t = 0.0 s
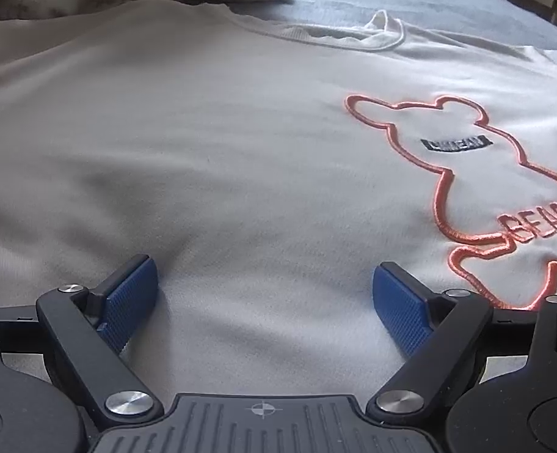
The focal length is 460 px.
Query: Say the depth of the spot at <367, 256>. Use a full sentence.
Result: Along the camera's viewing axis, the spot at <367, 256> is 16.2 cm out.
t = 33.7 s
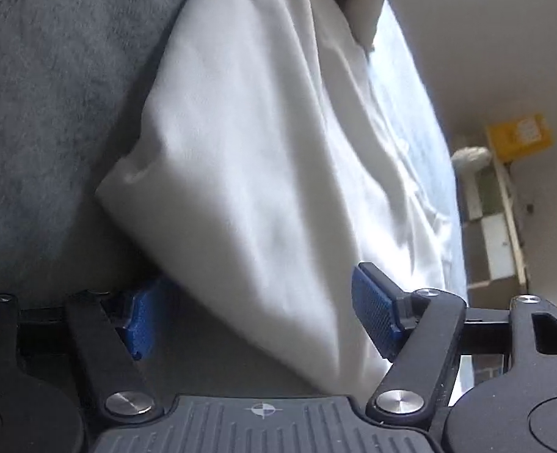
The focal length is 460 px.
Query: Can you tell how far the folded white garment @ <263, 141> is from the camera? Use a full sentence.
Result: The folded white garment @ <263, 141> sits 15.4 cm from the camera.
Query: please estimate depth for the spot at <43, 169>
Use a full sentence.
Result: The spot at <43, 169> appears at a camera distance of 11.1 cm.
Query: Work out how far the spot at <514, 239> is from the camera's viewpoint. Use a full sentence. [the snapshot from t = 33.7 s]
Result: Along the camera's viewing axis, the spot at <514, 239> is 157.3 cm out.
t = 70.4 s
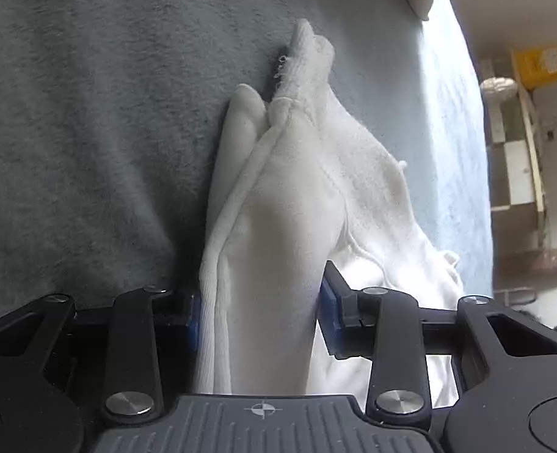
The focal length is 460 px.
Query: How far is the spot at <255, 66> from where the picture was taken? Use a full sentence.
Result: In this image, the depth of the spot at <255, 66> is roughly 16.9 cm.
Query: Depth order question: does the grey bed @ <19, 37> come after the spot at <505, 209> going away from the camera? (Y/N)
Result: N.
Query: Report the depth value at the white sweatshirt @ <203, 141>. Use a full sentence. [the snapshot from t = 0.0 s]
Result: The distance between the camera and the white sweatshirt @ <203, 141> comes out to 20.3 cm.
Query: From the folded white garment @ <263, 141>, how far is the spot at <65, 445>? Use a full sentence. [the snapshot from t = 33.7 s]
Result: Between the folded white garment @ <263, 141> and the spot at <65, 445>, the distance is 12.0 cm.
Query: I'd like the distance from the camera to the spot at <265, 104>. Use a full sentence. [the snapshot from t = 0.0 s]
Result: The camera sees the spot at <265, 104> at a depth of 23.9 cm.
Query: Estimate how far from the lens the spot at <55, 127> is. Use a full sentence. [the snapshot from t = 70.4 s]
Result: From the lens, the spot at <55, 127> is about 9.5 cm away.
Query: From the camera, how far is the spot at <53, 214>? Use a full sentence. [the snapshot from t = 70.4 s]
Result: From where the picture was taken, the spot at <53, 214> is about 9.5 cm away.
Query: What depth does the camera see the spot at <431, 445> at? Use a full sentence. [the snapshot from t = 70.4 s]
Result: The spot at <431, 445> has a depth from the camera of 5.7 cm.
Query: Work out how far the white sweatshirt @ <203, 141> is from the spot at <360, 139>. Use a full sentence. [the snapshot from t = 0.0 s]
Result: The spot at <360, 139> lies at a distance from the white sweatshirt @ <203, 141> of about 7.9 cm.
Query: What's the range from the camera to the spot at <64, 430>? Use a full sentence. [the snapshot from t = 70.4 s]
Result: Measured from the camera, the spot at <64, 430> is 5.6 cm away.
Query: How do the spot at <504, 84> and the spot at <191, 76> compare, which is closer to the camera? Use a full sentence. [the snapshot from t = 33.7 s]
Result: Between the spot at <504, 84> and the spot at <191, 76>, the lens is nearest to the spot at <191, 76>.
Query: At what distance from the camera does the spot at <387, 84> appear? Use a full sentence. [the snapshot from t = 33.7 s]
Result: The range from the camera to the spot at <387, 84> is 58.2 cm.
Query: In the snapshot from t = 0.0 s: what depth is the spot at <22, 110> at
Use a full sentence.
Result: The spot at <22, 110> lies at roughly 19.2 cm from the camera.
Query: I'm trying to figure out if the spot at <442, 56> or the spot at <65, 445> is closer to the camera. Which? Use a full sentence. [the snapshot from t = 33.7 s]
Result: From the camera's viewpoint, the closer of the spot at <442, 56> and the spot at <65, 445> is the spot at <65, 445>.
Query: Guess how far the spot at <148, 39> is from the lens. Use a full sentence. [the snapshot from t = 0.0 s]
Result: From the lens, the spot at <148, 39> is about 27.8 cm away.
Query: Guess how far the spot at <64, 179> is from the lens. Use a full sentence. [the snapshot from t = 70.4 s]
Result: From the lens, the spot at <64, 179> is about 9.7 cm away.
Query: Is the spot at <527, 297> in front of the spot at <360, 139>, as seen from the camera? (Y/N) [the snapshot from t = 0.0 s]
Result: Y.
